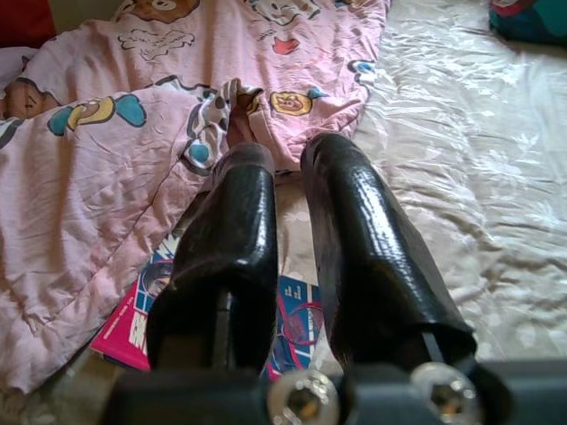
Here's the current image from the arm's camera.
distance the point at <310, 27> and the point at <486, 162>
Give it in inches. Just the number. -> 19.9
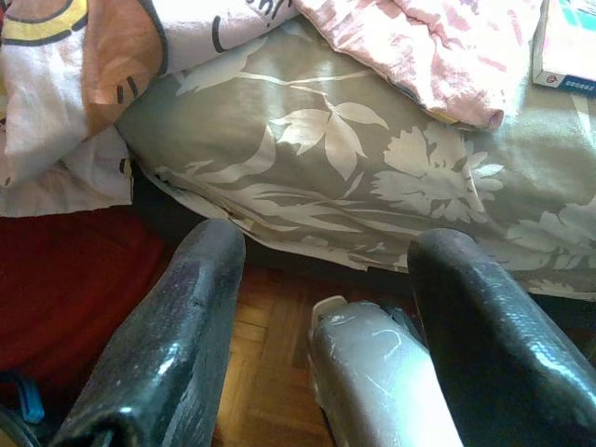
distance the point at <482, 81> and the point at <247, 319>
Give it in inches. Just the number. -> 20.8
